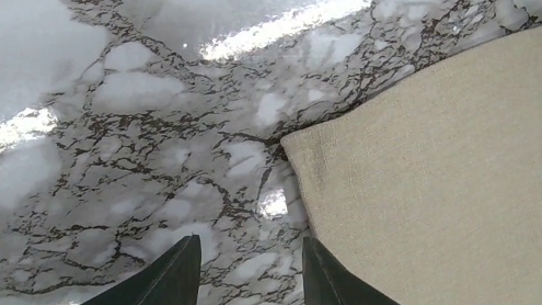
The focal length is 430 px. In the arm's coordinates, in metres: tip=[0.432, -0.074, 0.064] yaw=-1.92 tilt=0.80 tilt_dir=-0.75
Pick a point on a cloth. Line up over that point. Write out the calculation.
Cloth: pixel (461, 192)
Going straight down, the gripper lands at: (218, 222)
Error right in the picture ≈ 0.140 m
Error up in the picture ≈ 0.005 m
Picture right, in the arm's axes = (cos(yaw), sin(yaw)) = (cos(-1.92), sin(-1.92)) = (-0.342, -0.940)
Picture up, in the arm's axes = (-sin(yaw), cos(yaw)) = (0.940, -0.342)
Move = error right * picture right + error up * picture up = 0.140 * (-0.342, -0.940) + 0.005 * (0.940, -0.342) = (-0.043, -0.133) m
Goal = tip + move = (0.432, -0.074) + (-0.043, -0.133) = (0.389, -0.207) m
Distance to move = sqrt((-0.043)^2 + (-0.133)^2) = 0.140 m
Lined up before the move (within 0.02 m)? 0.140 >= 0.02, so no
